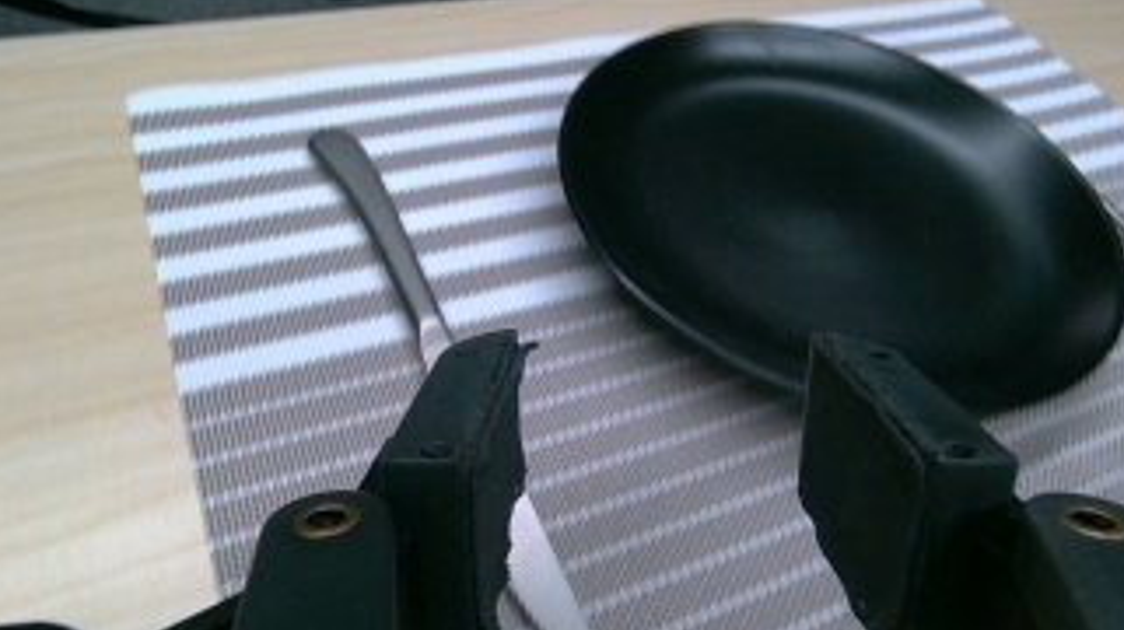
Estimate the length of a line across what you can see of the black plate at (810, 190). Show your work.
Physical size ≈ 20.3 cm
Opposite edges: (575, 96), (1108, 345)
Size in the image = √((1108 − 575)² + (345 − 96)²) = 588 px
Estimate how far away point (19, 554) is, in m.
0.19
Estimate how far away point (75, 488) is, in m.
0.20
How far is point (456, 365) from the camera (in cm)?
9.6
